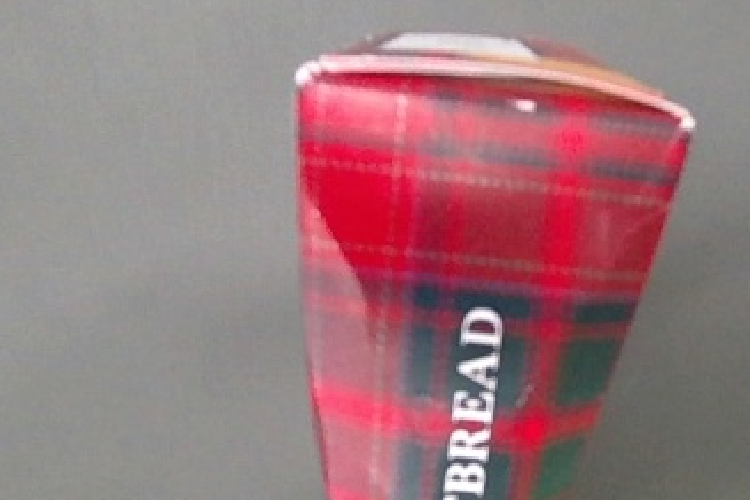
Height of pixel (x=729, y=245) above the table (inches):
0.0
